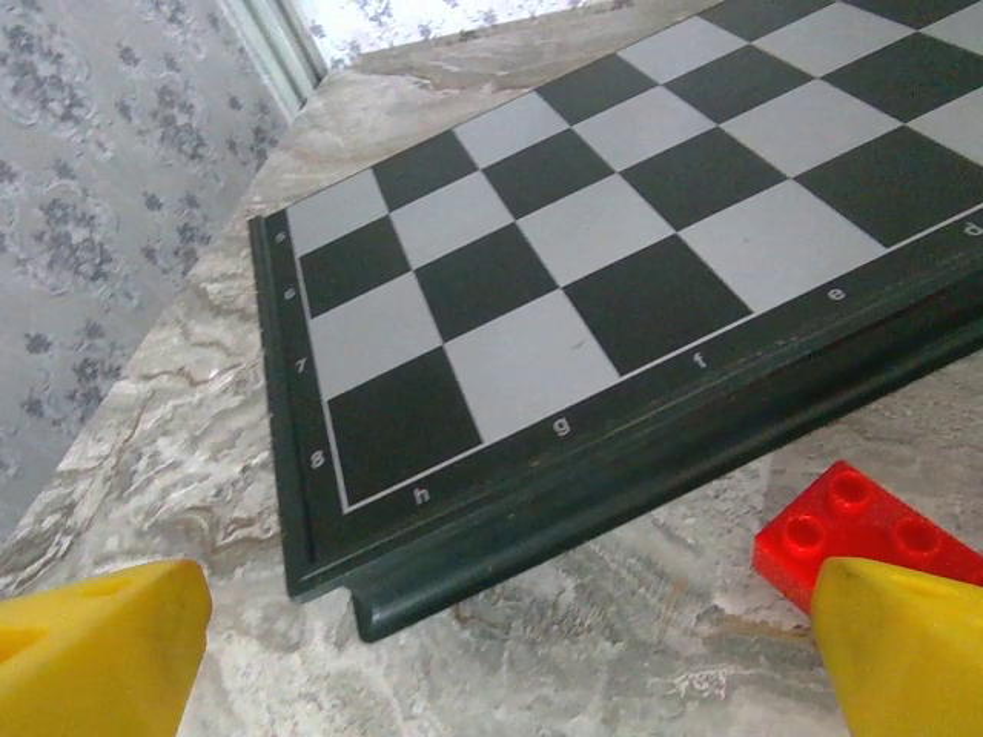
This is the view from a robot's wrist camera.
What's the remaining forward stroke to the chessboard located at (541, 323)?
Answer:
9.8 cm
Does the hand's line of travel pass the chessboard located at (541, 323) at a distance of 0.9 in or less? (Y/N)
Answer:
Y
